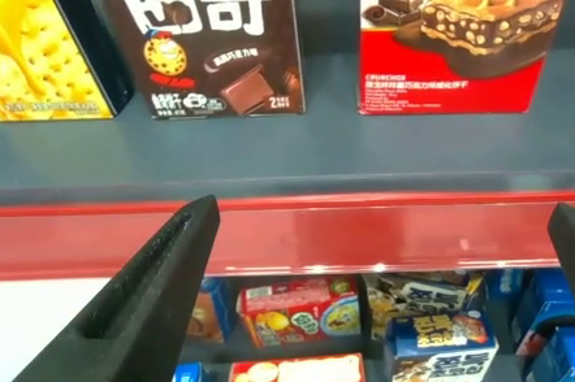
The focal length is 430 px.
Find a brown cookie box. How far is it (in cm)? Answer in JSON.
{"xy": [207, 52], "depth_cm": 22.2}
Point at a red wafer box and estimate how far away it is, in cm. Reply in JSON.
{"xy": [454, 52], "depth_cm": 22.0}
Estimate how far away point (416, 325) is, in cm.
43.4
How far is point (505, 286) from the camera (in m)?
0.574
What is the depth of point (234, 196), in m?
0.222
